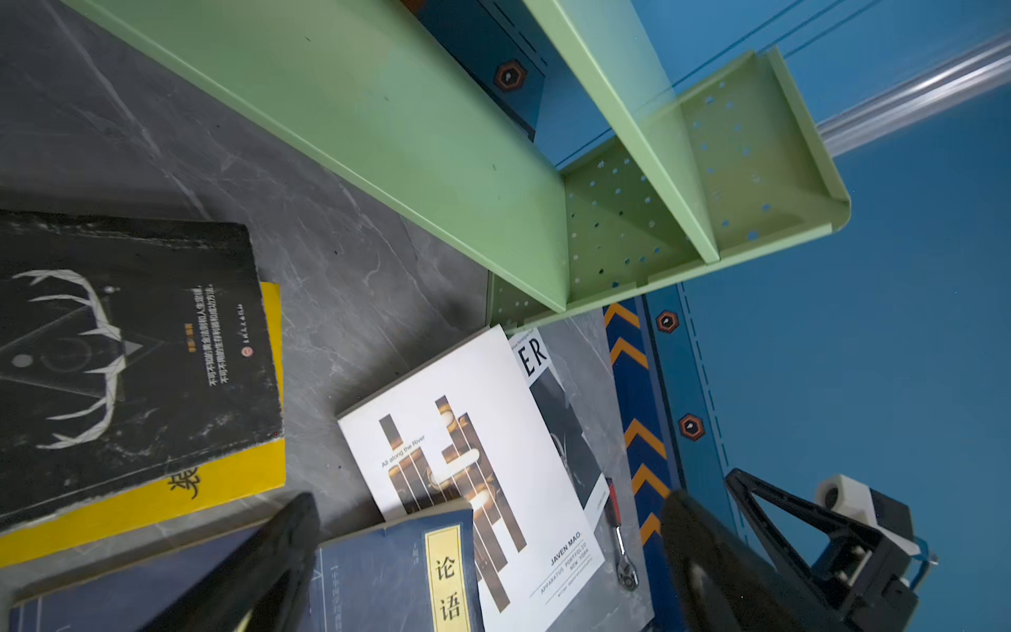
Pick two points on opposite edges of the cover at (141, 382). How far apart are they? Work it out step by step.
True size ≈ 14.6 cm
Opposite edges: (141, 220), (141, 484)
Apparent size = 484 − 220 = 264 px
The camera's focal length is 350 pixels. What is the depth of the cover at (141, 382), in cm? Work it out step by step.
Distance from the camera = focal length × true size ÷ apparent size = 350 × 14.6 ÷ 264 = 19.4 cm
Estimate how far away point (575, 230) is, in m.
0.436
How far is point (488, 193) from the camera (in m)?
0.344
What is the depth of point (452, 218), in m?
0.295
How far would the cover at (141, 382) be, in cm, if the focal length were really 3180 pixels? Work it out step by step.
Distance from the camera = focal length × true size ÷ apparent size = 3180 × 14.6 ÷ 264 = 175.9 cm
